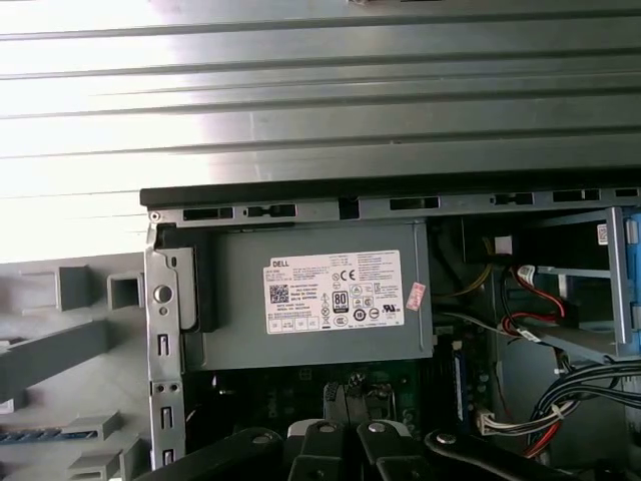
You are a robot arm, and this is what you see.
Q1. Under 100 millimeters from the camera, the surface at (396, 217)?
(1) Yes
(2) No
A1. 2

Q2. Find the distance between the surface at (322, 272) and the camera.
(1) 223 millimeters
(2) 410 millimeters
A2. 1

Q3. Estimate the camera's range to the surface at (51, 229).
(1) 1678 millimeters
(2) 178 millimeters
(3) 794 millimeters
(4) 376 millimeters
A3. 4

